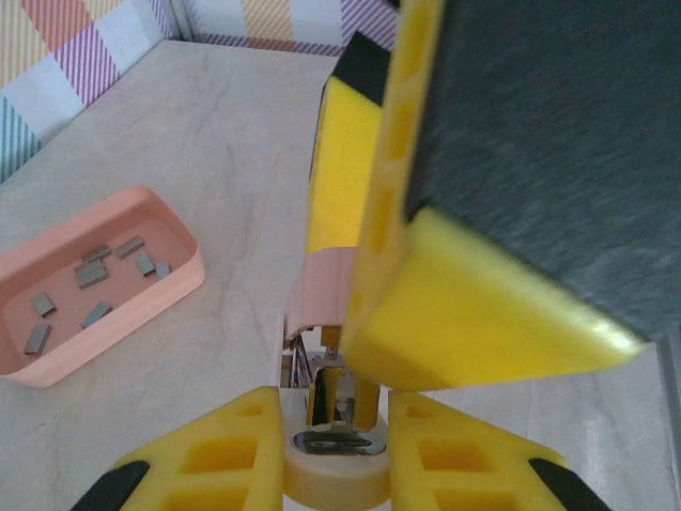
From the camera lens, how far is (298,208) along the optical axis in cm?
44.9

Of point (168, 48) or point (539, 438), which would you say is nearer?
point (539, 438)

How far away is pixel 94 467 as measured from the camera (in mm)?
298

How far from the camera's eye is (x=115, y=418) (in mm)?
319

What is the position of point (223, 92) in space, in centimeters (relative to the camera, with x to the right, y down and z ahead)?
(-16.8, -23.5, 60.1)

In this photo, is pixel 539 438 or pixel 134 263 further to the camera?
pixel 134 263

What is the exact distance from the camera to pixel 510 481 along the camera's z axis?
2.24 inches

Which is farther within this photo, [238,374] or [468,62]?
[238,374]

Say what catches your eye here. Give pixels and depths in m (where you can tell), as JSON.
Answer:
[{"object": "salmon-pink tray", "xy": [169, 302], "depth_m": 0.371}, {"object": "stapler", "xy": [335, 476]}]

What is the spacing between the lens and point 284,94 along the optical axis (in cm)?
58.8

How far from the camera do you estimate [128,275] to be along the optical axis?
40.2cm

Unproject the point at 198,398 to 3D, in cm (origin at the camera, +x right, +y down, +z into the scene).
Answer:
(-11.2, 11.2, 32.7)

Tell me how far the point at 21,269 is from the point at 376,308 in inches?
17.59

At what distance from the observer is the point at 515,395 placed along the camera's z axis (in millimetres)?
317

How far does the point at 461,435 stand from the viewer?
68 mm

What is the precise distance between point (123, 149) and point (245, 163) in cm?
16.9

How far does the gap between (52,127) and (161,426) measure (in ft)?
1.514

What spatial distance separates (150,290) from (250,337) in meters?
0.091
